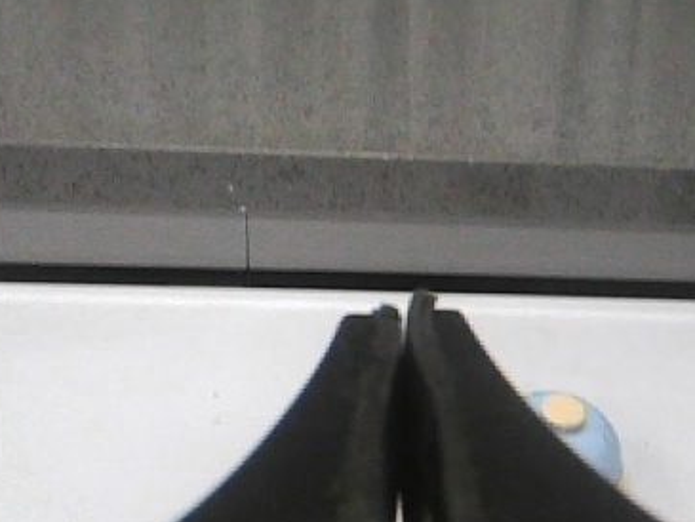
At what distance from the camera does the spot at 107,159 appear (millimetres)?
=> 527 millimetres.
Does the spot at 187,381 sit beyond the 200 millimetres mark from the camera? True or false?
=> True.
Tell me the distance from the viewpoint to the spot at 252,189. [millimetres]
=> 534 millimetres.
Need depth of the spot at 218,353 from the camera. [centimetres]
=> 52.4 centimetres.
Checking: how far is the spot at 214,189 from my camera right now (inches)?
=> 21.1 inches.
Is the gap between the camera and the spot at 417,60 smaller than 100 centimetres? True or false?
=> True.
